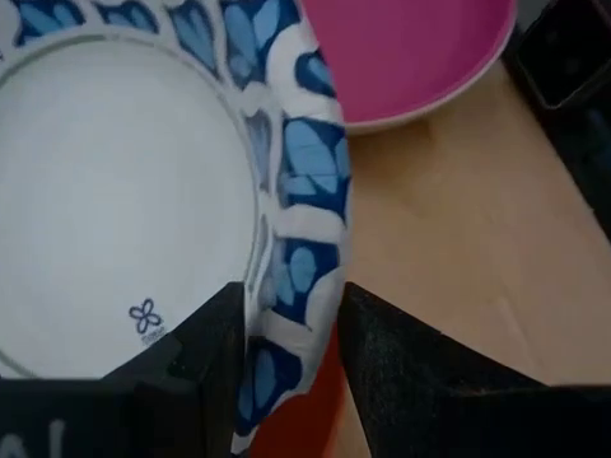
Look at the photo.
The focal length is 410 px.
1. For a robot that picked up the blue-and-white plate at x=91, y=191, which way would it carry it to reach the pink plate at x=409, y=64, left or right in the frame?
Right
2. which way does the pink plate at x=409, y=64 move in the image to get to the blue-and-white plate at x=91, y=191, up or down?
Down
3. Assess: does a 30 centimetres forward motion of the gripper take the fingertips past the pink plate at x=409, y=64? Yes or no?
Yes
